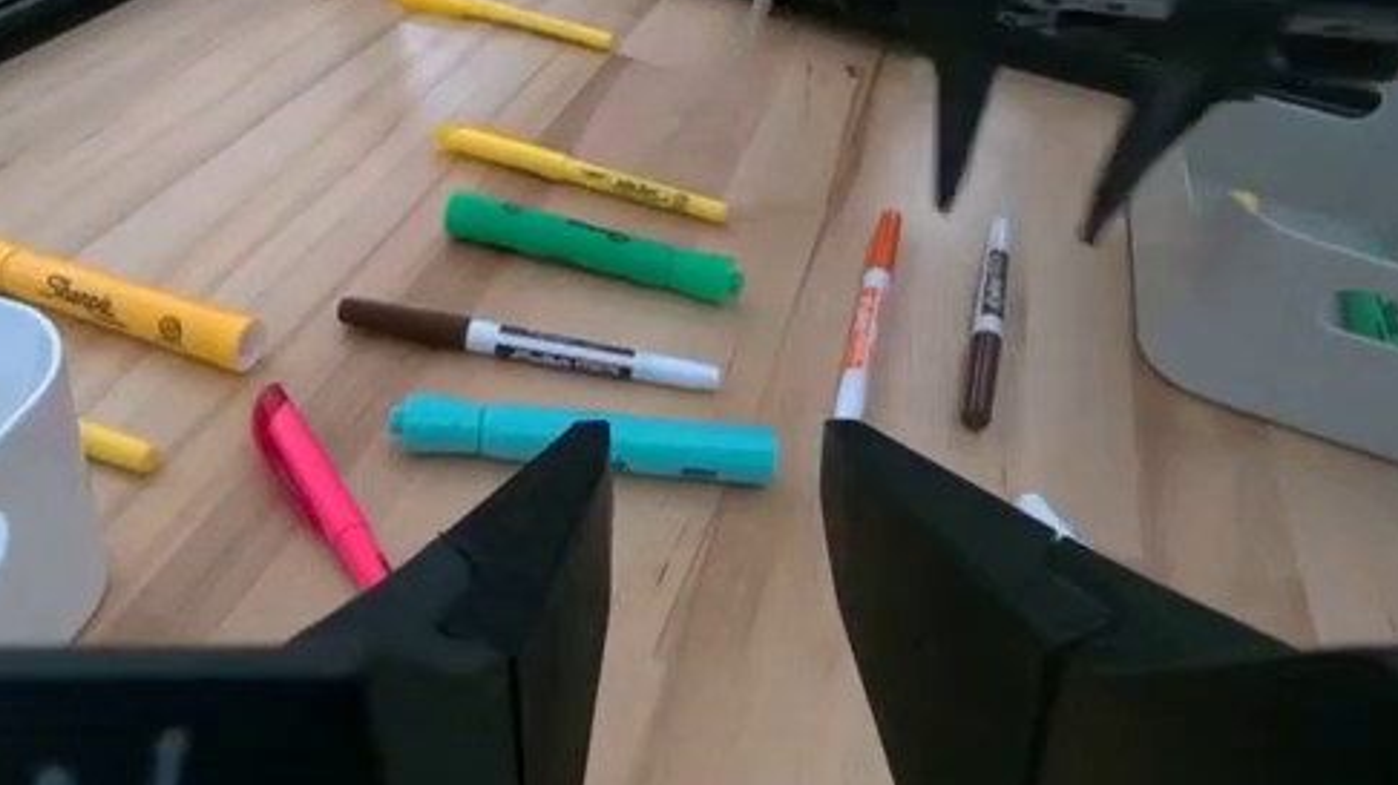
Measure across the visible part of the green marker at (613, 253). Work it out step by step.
Real span ≈ 12.1 cm
Edge pixels: (448, 212), (741, 285)
Span in the image = sqrt((741 - 448)^2 + (285 - 212)^2) = 302 px
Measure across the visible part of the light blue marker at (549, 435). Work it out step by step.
Real span ≈ 12.3 cm
Edge pixels: (389, 419), (776, 458)
Span in the image = sqrt((776 - 389)^2 + (458 - 419)^2) = 389 px
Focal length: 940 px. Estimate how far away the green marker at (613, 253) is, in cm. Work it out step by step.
Distance = focal length * real span / span in the image = 940 * 12.1 / 302 = 37.7 cm
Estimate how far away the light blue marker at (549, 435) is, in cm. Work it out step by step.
Distance = focal length * real span / span in the image = 940 * 12.3 / 389 = 29.7 cm
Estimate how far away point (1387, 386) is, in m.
0.328
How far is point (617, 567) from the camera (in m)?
0.279
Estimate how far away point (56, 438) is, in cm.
20.8
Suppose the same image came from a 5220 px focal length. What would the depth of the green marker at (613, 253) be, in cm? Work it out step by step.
Distance = focal length * real span / span in the image = 5220 * 12.1 / 302 = 209.1 cm
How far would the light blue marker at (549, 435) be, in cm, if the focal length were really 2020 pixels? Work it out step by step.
Distance = focal length * real span / span in the image = 2020 * 12.3 / 389 = 63.9 cm
